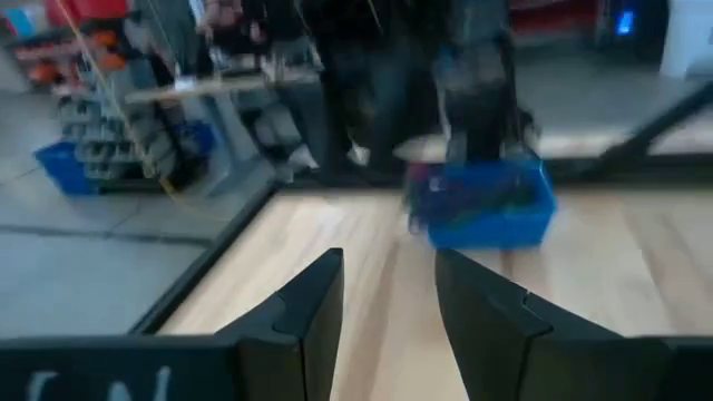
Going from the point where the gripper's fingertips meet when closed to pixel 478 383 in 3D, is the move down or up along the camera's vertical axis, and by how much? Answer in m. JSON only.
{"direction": "down", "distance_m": 0.020}

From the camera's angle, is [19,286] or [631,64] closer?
[19,286]

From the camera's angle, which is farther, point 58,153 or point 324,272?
point 58,153

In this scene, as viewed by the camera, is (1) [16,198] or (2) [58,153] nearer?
(2) [58,153]

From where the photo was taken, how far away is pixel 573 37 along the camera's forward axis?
3235 mm

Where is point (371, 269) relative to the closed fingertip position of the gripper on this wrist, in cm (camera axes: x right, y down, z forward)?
(0.5, 6.1, 33.2)

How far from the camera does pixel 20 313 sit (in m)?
1.899

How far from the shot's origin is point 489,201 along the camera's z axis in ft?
1.356

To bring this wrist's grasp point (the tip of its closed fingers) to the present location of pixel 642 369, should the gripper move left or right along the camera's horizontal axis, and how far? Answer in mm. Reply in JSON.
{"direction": "right", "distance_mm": 20}

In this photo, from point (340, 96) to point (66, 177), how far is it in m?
3.721

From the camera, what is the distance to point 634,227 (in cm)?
41.0

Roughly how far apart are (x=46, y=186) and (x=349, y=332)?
169.69 inches

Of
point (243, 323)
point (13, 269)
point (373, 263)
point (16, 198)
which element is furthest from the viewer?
point (16, 198)

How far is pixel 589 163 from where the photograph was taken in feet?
1.566

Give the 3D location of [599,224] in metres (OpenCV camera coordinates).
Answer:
(0.285, 0.025, 0.425)

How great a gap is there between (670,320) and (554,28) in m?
3.735

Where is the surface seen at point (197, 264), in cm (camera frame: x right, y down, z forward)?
(-22.4, 8.4, 49.7)

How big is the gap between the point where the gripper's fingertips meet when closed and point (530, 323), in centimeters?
5.1

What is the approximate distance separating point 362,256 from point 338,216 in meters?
0.108

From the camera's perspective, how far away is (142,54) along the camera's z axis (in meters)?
2.196

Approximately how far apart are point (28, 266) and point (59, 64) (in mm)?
1378

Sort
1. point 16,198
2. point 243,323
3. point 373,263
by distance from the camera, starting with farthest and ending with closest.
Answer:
point 16,198, point 373,263, point 243,323

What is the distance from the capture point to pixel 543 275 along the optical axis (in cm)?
38.0

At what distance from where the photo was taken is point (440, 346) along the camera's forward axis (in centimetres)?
33.5

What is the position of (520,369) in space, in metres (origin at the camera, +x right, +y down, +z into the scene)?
(0.028, 0.029, 0.062)

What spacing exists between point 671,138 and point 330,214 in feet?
1.709

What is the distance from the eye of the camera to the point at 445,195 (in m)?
0.421
